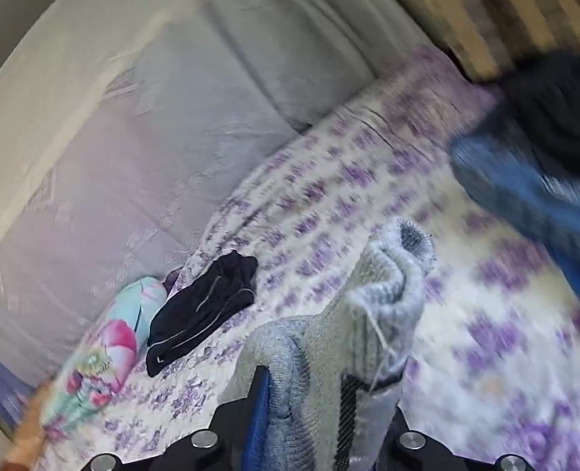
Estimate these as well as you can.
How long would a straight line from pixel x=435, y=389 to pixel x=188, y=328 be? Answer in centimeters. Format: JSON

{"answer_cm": 48.7}

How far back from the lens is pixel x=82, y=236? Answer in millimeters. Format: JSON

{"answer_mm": 938}

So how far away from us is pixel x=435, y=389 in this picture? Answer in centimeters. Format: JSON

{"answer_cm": 17.8}

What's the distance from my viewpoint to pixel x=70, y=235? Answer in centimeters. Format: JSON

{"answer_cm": 93.5}

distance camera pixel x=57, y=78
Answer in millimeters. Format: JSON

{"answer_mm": 823}

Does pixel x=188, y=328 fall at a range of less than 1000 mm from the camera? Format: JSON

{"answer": true}

